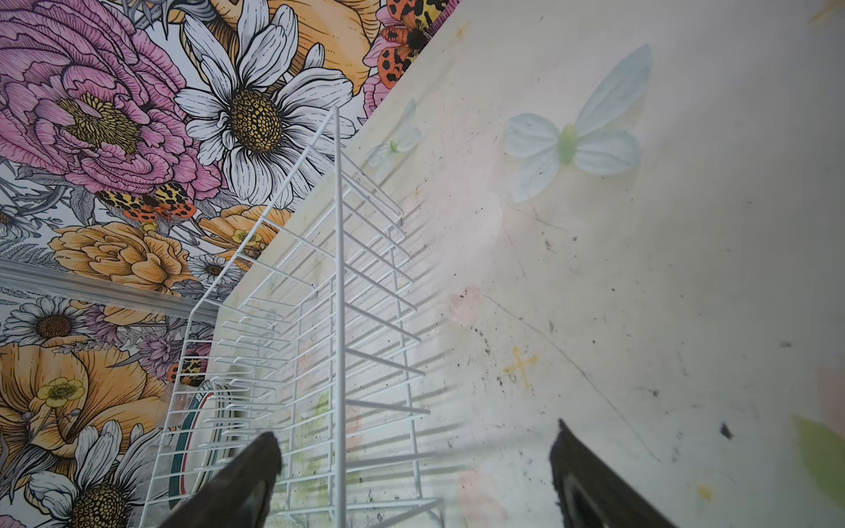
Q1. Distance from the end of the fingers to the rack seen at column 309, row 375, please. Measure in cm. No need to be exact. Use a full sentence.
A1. From the end effector fingertips to the rack it is 34 cm.

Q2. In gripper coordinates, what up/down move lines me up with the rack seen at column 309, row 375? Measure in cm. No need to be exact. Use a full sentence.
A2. In gripper coordinates, the vertical correction needed to align with the rack seen at column 309, row 375 is 20 cm down.

